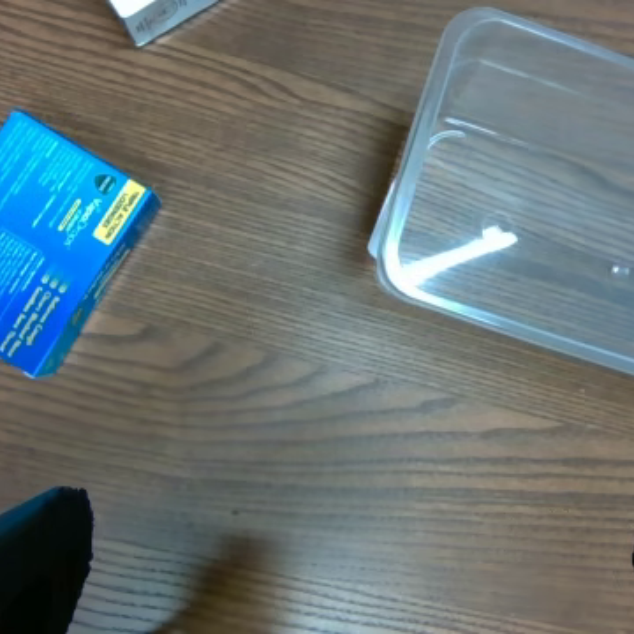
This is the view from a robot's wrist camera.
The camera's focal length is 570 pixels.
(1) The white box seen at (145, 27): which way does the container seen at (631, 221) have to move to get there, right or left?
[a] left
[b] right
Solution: [a] left
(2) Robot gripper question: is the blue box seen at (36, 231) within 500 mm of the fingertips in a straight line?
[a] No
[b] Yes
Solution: [b] Yes
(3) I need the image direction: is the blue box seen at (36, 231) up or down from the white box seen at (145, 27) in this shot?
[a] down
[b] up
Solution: [a] down
